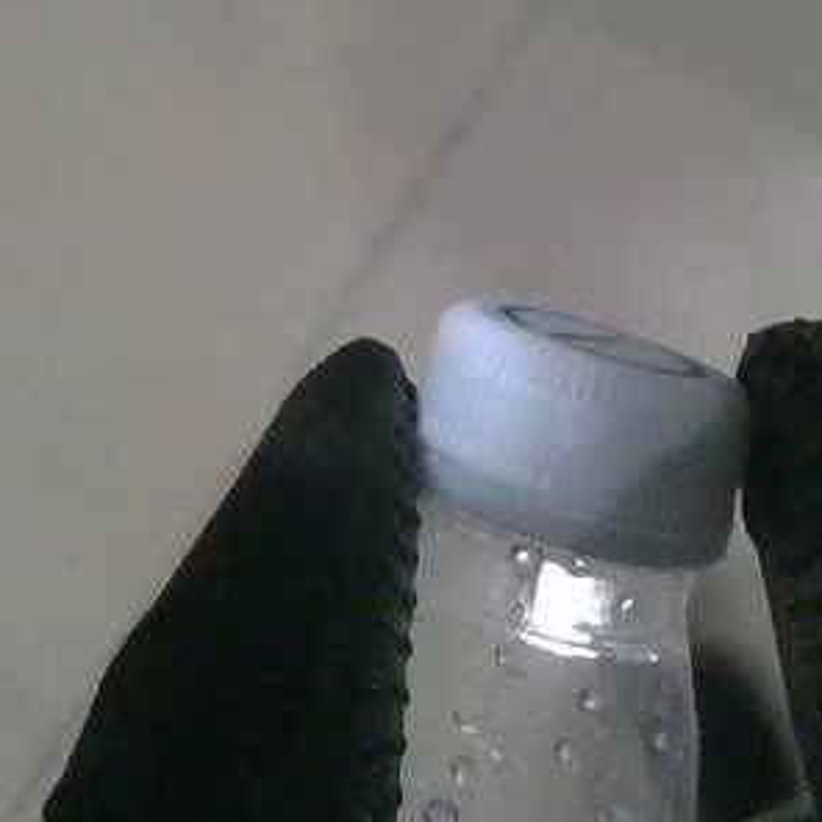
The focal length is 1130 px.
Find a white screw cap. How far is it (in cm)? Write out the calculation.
Location: (573, 434)
Endpoints: (422, 388), (736, 482)
Size in pixels = √((736 - 422)² + (482 - 388)²) = 328 px
Real size ≈ 2.8 cm
Depth = focal length · real size / size in pixels = 1130 · 2.8 / 328 = 9.6 cm
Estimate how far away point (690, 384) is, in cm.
9.5
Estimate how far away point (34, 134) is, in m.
0.80
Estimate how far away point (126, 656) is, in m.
0.08
